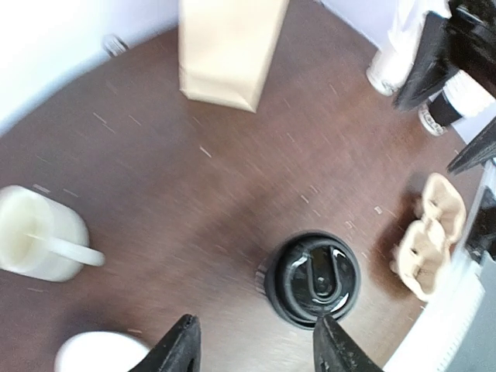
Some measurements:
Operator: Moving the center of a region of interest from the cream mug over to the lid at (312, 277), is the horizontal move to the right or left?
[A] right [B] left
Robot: [A]
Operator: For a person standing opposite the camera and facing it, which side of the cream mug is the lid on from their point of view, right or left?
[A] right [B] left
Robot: [B]
